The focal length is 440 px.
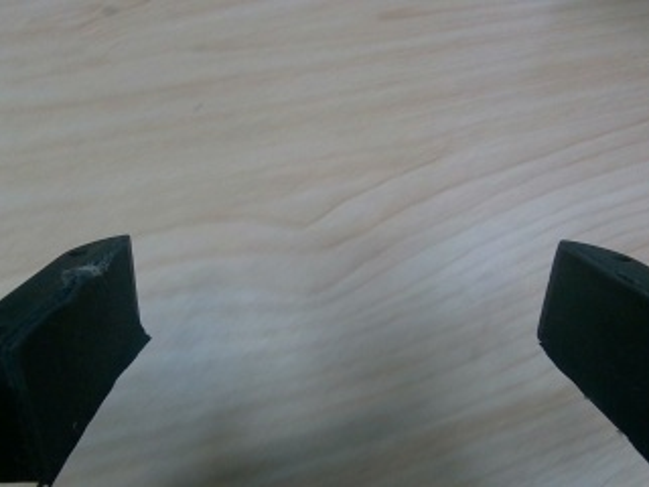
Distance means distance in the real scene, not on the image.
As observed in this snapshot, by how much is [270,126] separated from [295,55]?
0.046 m

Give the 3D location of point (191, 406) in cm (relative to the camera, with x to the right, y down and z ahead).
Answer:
(-3.7, 4.5, 11.9)

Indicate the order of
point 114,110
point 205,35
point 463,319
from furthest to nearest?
point 205,35, point 114,110, point 463,319

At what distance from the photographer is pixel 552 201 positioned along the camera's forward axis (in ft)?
0.522

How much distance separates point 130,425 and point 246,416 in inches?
1.24

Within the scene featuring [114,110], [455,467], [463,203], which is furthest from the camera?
[114,110]

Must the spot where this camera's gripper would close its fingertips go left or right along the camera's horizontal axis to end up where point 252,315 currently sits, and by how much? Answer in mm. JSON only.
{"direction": "left", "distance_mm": 25}

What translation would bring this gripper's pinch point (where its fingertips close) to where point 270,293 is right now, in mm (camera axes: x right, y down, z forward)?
(-20, 9, 24)

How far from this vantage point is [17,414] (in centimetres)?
5.7

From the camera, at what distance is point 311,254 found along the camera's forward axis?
0.145 metres

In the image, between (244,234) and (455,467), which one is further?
(244,234)

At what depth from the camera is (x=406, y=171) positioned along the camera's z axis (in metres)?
0.165

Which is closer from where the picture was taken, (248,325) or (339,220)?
(248,325)

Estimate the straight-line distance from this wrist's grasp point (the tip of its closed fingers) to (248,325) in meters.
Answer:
0.037

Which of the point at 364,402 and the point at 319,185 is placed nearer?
the point at 364,402

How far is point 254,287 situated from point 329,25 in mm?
141

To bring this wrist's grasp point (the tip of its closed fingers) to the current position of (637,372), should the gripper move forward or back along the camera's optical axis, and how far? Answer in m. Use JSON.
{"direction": "back", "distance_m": 0.041}

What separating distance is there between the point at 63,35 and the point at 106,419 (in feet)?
0.614

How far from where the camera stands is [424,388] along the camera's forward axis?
124 millimetres

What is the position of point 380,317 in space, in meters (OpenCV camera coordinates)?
(0.017, 0.022, 0.134)

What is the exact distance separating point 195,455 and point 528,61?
20.3 centimetres

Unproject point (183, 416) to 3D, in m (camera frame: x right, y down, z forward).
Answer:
(-0.039, 0.047, 0.117)

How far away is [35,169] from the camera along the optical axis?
0.160 m

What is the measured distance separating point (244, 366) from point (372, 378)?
0.120ft

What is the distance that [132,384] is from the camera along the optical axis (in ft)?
0.397

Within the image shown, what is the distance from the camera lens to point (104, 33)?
0.677 feet

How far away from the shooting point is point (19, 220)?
14.7 centimetres
